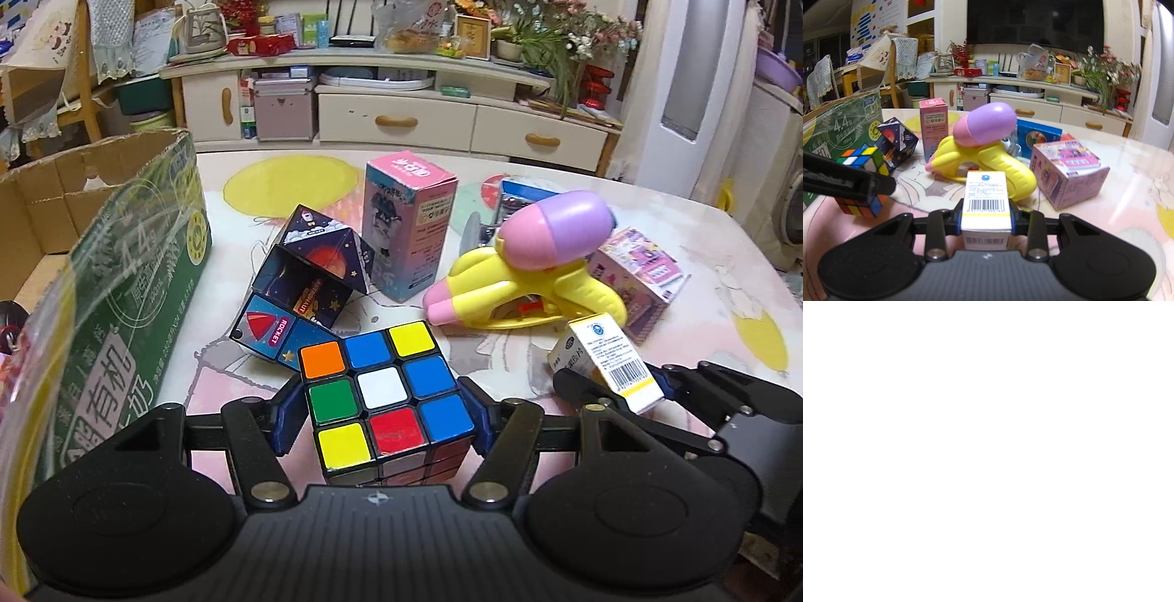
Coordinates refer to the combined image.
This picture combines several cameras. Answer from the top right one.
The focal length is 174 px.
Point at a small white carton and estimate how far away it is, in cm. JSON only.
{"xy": [986, 197], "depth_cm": 10.9}
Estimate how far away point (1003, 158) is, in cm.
16.7
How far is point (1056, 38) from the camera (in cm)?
103.2
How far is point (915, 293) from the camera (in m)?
0.038
